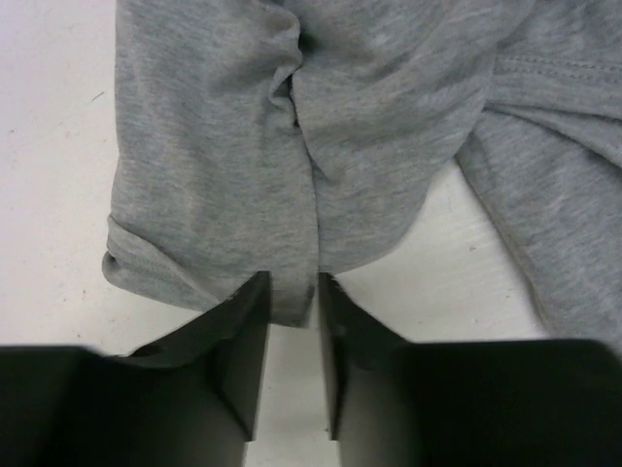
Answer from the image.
The surface at (602,100) appears at a camera distance of 0.110 meters.
From the viewpoint of this photo, the surface at (154,70) is 0.166 meters away.
The estimated depth of the surface at (516,287) from the camera is 0.146 meters.
A string stretched from the surface at (516,287) to the surface at (367,345) would measure 0.099 meters.
When the surface at (367,345) and the surface at (599,171) are compared by distance to the camera, the closer is the surface at (367,345).
Looking through the camera, the surface at (36,294) is about 0.243 meters away.
